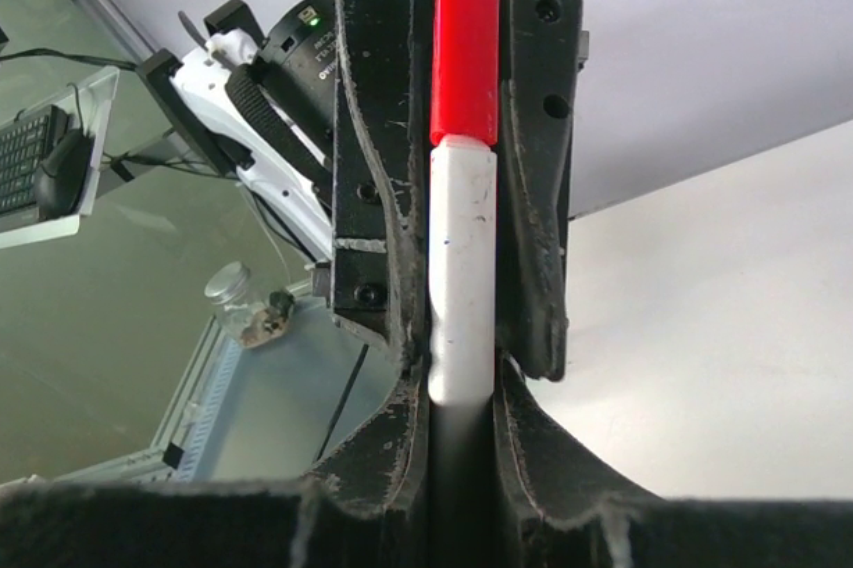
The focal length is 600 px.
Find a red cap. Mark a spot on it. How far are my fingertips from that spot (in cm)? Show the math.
Where the fingertips would meet: at (463, 368), depth ≈ 14.9 cm
Red cap: at (479, 102), depth ≈ 10.8 cm
Forward = object depth − fingertip depth = 10.8 − 14.9 = -4.1 cm
Right of the fingertips ≈ 0.3 cm
Down from the fingertips ≈ -5.3 cm
Total distance = √(forward² + right² + down²) = √((-4.1)² + 0.3² + (-5.3)²) = 6.7 cm
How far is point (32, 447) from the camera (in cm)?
171.3
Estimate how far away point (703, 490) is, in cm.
47.3
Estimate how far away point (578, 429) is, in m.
0.565
